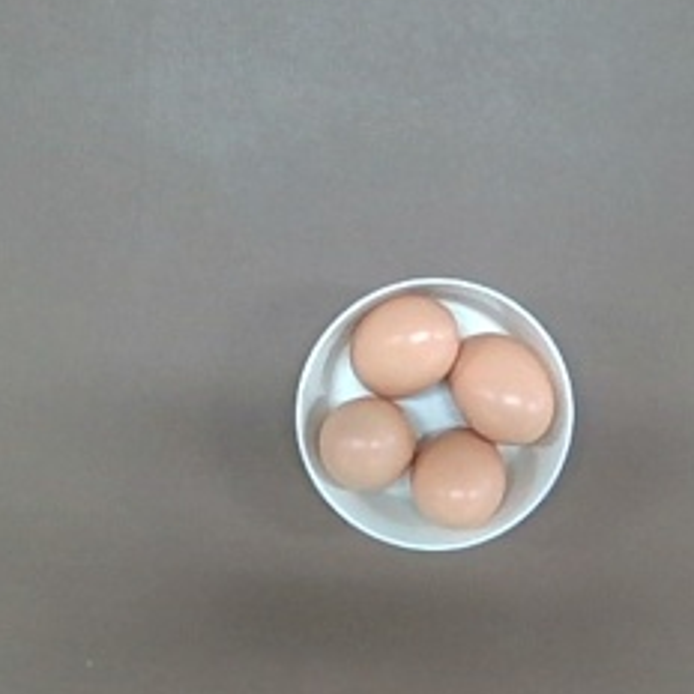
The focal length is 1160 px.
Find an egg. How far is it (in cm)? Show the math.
Pixel: (408, 336)
Edges: (355, 370), (454, 321)
Size in pixels = √((454 - 355)² + (370 - 321)²) = 110 px
Actual size ≈ 4.7 cm
Distance = focal length · actual size / size in pixels = 1160 · 4.7 / 110 = 49.6 cm
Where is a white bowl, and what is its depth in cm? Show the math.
Pixel: (387, 516)
Edges: (297, 414), (572, 414)
Size in pixels = 572 - 297 = 275 px
Actual size ≈ 12.1 cm
Distance = focal length · actual size / size in pixels = 1160 · 12.1 / 275 = 51.0 cm
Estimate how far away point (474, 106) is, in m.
0.51
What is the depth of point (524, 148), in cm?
51.6
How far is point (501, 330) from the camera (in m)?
0.52
